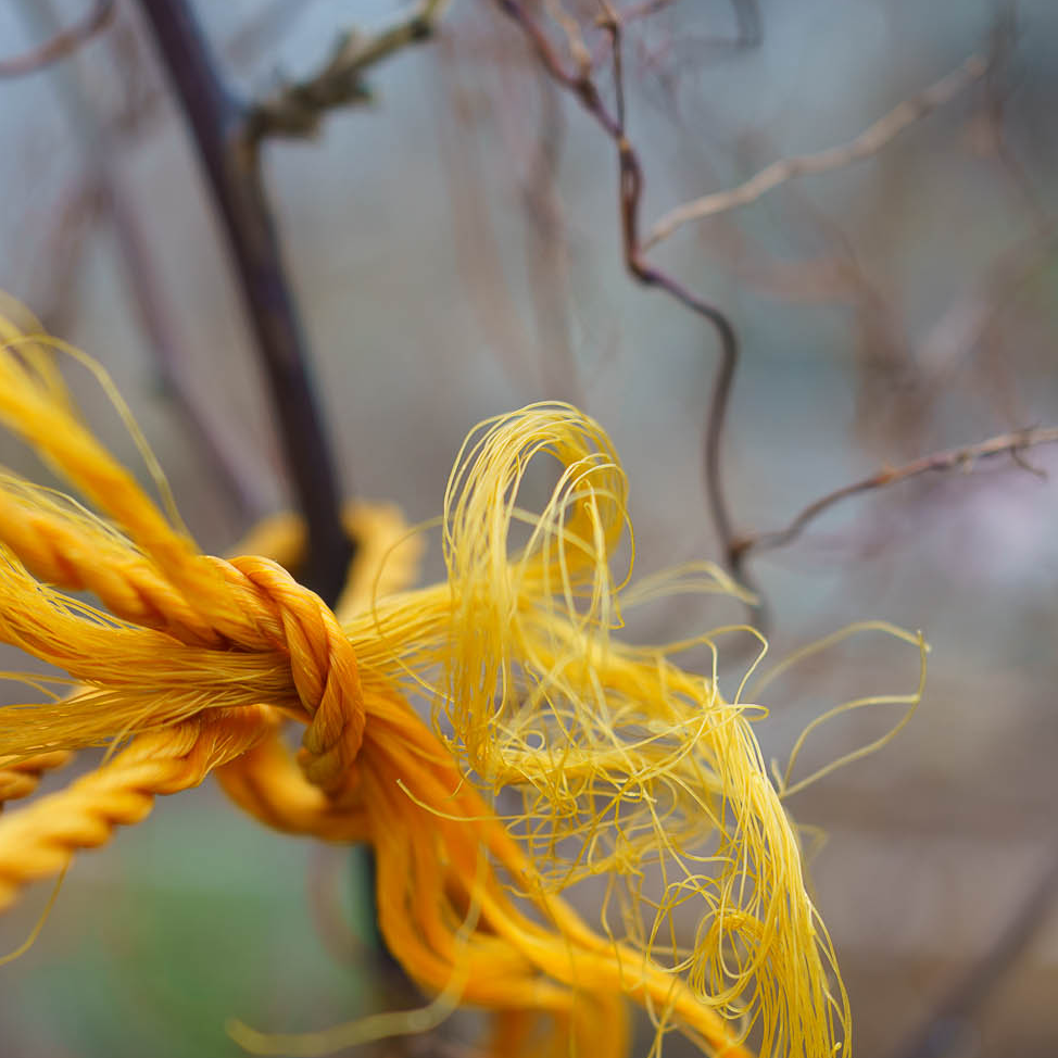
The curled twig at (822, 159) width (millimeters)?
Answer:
Just about 2 millimeters.
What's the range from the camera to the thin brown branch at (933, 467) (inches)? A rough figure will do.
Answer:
The depth is 5 inches.
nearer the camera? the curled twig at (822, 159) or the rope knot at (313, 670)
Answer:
The rope knot, it seems.
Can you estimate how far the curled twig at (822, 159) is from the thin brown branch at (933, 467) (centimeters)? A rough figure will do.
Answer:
My estimate is 4 centimeters.
